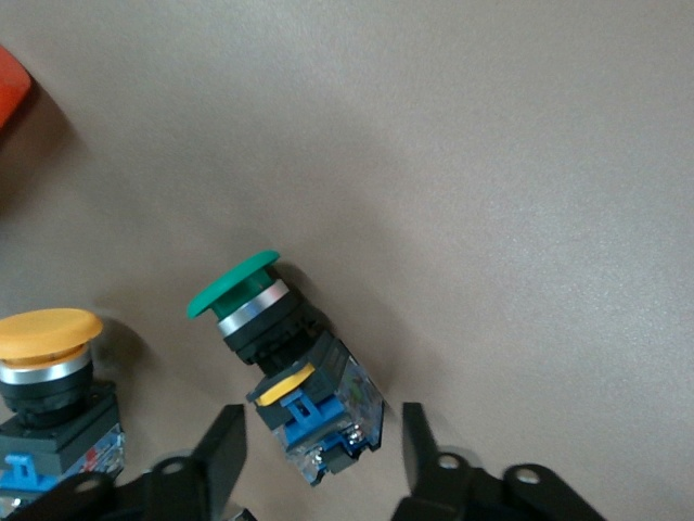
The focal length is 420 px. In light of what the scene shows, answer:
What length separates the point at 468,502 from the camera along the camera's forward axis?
0.335 ft

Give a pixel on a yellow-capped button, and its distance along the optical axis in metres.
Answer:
[49,380], 0.154 metres

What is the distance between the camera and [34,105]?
16.9cm

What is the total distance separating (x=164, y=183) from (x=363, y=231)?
83 mm

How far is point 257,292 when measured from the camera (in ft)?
0.481

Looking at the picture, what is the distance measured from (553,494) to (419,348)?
0.245 feet

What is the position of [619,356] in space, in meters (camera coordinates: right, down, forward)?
(0.102, 0.034, 0.157)

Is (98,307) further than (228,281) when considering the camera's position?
Yes

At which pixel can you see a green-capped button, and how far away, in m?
[284, 369], 0.144 m

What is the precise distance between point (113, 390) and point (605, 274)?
0.679 feet

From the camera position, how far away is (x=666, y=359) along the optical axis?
0.511ft

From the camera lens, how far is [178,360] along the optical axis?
181 mm

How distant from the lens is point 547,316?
158 mm

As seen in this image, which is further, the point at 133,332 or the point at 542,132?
the point at 133,332

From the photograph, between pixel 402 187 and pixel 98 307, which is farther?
pixel 98 307

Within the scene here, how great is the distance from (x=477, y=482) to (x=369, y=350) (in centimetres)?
6.8

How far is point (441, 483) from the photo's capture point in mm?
104

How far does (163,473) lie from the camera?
0.110m

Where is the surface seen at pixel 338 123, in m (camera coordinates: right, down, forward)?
(-0.004, -0.053, 0.156)
